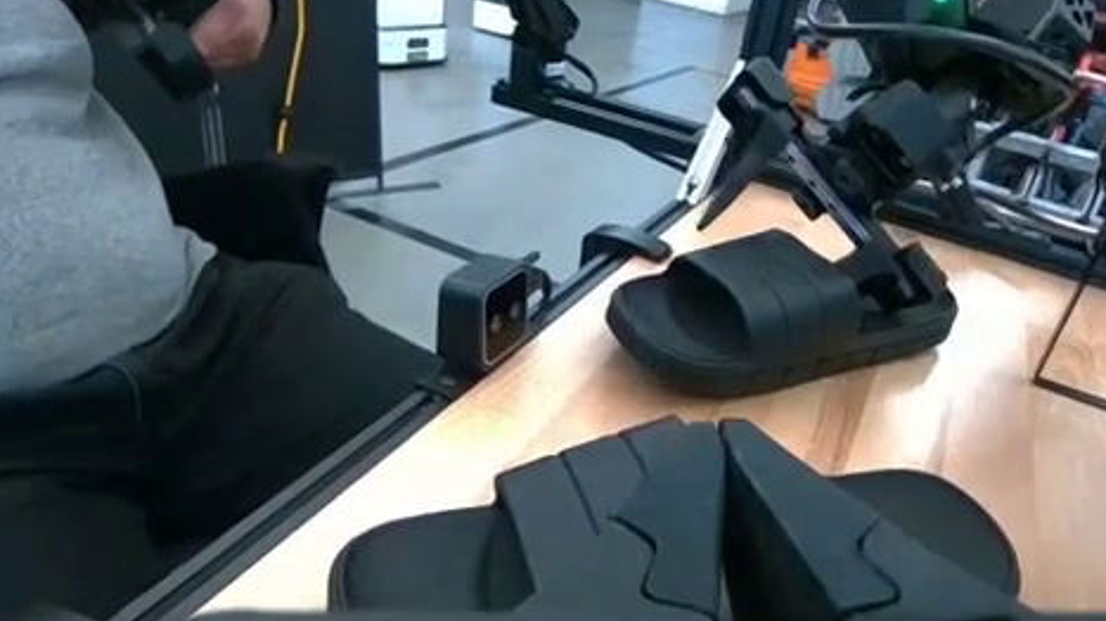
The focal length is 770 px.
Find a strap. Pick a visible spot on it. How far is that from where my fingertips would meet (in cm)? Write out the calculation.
Where the fingertips would meet: pixel (715, 449), depth ≈ 10.9 cm
Strap: pixel (792, 295), depth ≈ 40.8 cm
Forward = object depth - fingertip depth = 40.8 - 10.9 = 29.9 cm
Right of the fingertips ≈ 7.0 cm
Down from the fingertips ≈ -3.1 cm
Total distance = √(forward² + right² + down²) = √(29.9² + 7.0² + (-3.1)²) = 30.9 cm
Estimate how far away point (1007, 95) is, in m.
0.465
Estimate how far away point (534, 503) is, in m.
0.249
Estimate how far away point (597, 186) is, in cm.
253.5
